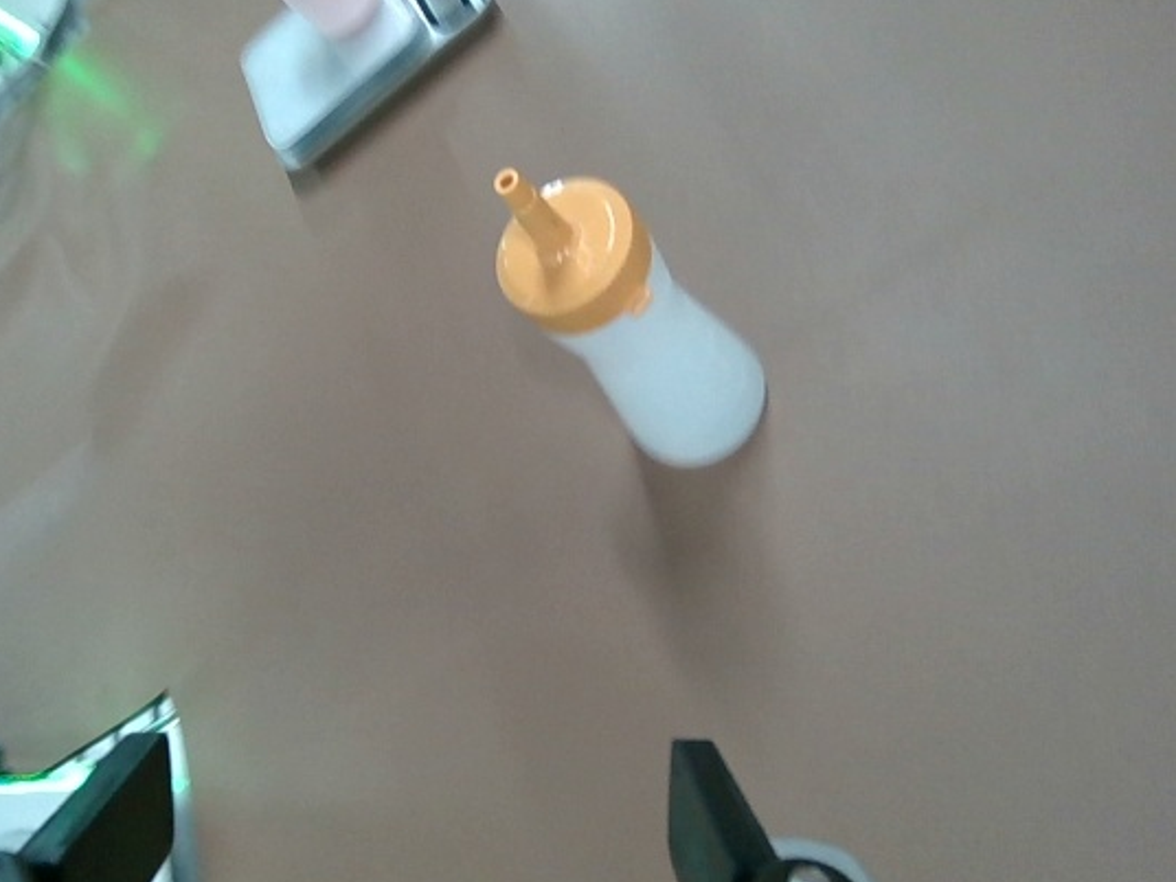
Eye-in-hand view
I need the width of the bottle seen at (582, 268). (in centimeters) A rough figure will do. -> Roughly 5 cm
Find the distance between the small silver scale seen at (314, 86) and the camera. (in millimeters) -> Roughly 630 mm
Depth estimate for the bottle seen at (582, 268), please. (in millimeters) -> Roughly 284 mm
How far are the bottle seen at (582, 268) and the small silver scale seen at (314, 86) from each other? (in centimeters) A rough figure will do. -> Roughly 43 cm
